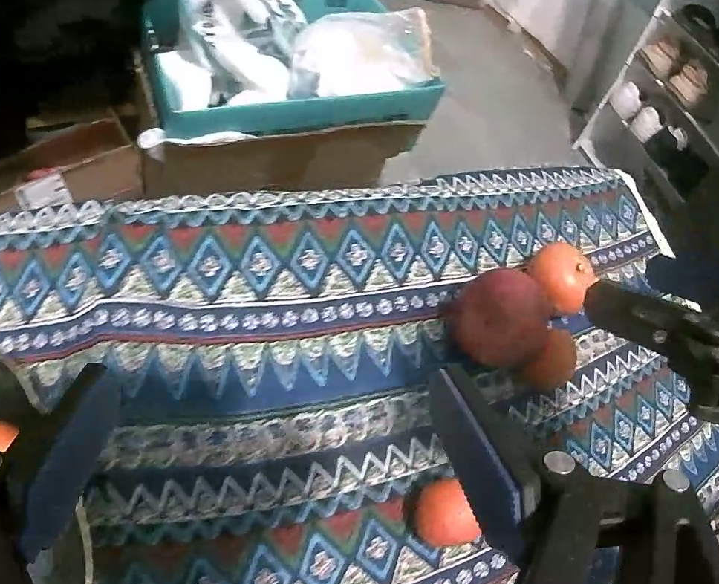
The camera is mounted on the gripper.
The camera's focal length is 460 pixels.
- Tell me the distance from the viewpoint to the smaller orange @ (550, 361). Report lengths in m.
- ~0.329 metres.
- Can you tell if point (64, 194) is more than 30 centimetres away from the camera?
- Yep.
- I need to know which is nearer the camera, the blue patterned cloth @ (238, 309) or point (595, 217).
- The blue patterned cloth @ (238, 309).
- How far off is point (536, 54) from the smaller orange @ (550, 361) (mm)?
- ~1649 millimetres.
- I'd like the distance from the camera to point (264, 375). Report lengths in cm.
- ~28.6 centimetres.
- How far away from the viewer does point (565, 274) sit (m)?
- ~0.359 metres.
